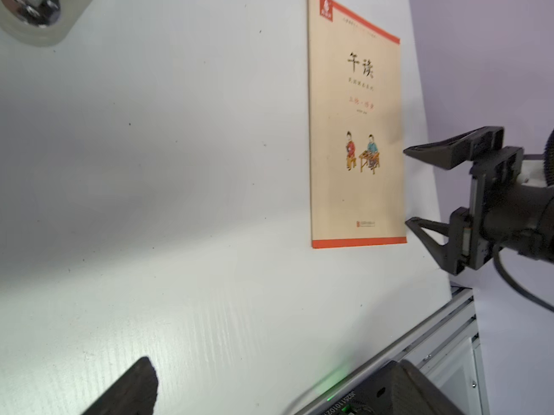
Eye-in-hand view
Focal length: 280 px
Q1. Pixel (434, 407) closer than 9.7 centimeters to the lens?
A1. Yep

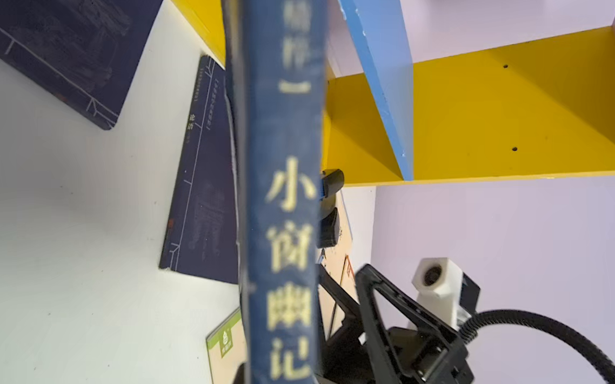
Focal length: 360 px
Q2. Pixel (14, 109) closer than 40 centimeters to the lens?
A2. Yep

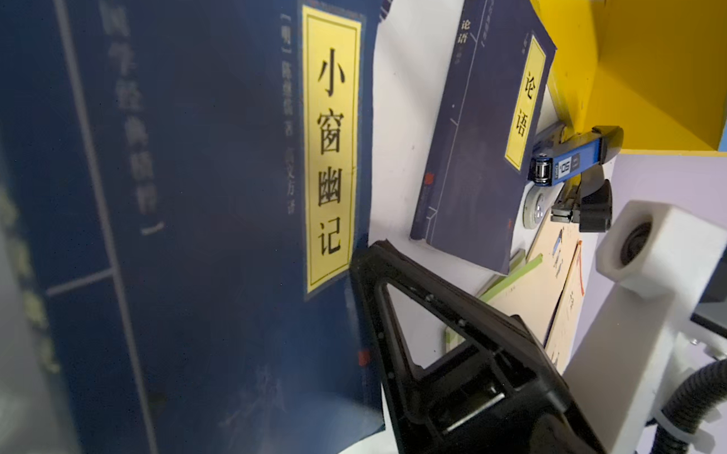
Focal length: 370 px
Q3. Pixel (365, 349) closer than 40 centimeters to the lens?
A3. Yep

